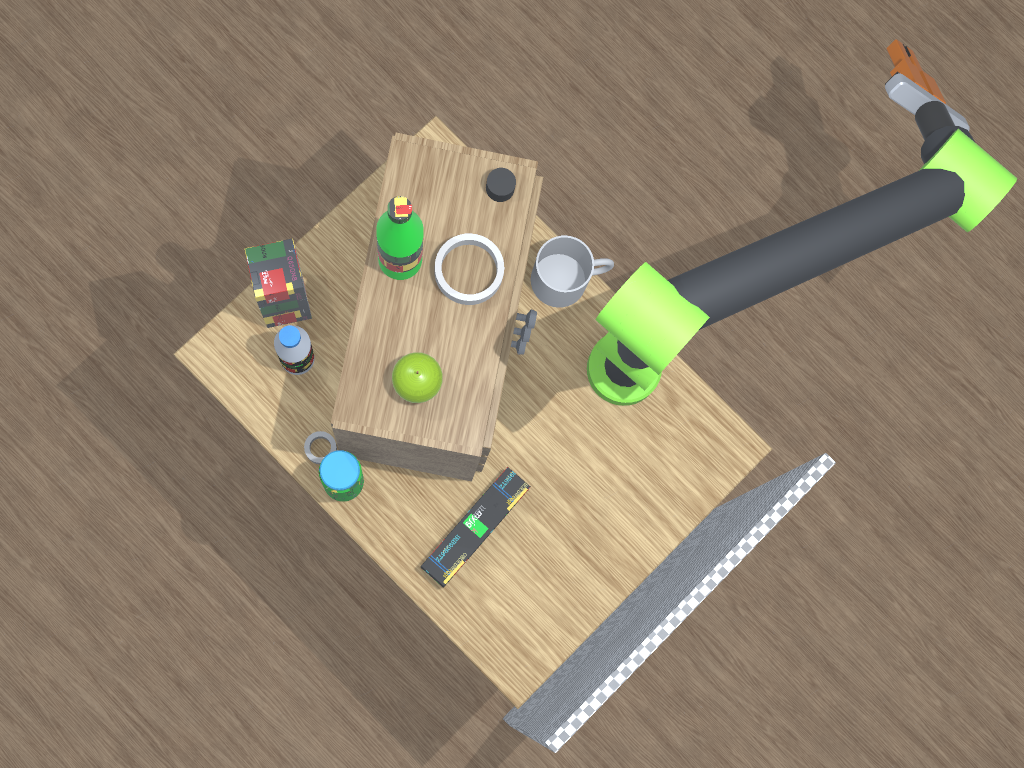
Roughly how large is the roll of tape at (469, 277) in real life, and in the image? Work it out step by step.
Actual size ≈ 9.7 cm
Opposite edges: (469, 234), (469, 304)
Size in pixels = 304 − 234 = 70 px
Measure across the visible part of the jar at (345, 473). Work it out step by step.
Actual size ≈ 5.7 cm
Opposite edges: (323, 484), (360, 466)
Size in pixels = √((360 − 323)² + (484 − 466)²) = 41 px
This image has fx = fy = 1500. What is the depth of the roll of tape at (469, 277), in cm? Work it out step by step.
Distance from the camera = focal length × actual size / size in pixels = 1500 × 9.7 / 70 = 207.9 cm
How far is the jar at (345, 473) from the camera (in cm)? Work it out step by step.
Distance from the camera = focal length × actual size / size in pixels = 1500 × 5.7 / 41 = 208.5 cm
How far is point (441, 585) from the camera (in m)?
2.21
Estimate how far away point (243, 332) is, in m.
2.28
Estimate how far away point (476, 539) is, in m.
2.21
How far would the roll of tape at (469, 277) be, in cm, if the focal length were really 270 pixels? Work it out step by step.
Distance from the camera = focal length × actual size / size in pixels = 270 × 9.7 / 70 = 37.4 cm
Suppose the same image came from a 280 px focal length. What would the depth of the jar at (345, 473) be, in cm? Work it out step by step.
Distance from the camera = focal length × actual size / size in pixels = 280 × 5.7 / 41 = 38.9 cm
